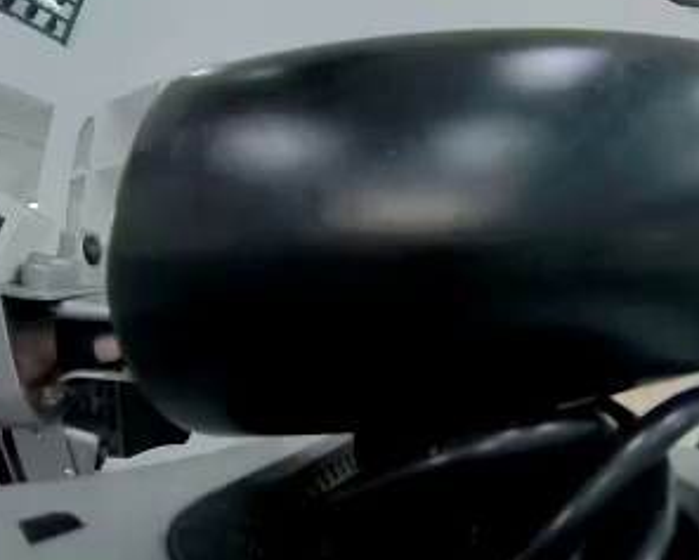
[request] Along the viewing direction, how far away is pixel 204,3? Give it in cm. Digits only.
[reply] 152
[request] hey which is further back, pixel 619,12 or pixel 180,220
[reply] pixel 619,12
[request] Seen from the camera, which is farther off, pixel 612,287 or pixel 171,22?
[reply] pixel 171,22
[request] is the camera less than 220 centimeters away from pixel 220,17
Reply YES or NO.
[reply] YES.
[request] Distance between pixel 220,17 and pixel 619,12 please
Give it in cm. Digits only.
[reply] 168
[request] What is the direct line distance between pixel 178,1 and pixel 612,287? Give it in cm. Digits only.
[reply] 235
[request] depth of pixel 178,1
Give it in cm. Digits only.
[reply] 161
